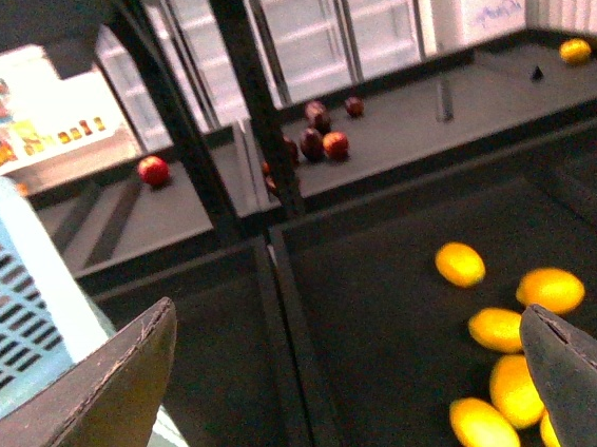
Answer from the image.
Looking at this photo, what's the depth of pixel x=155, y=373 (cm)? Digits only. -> 8.8
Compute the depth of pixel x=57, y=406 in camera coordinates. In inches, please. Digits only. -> 2.6
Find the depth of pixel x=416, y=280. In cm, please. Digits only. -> 73.6
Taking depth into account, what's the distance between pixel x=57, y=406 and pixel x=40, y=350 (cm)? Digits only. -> 43.3
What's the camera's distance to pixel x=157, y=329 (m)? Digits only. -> 0.088
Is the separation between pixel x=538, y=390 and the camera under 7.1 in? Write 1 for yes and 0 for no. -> 1
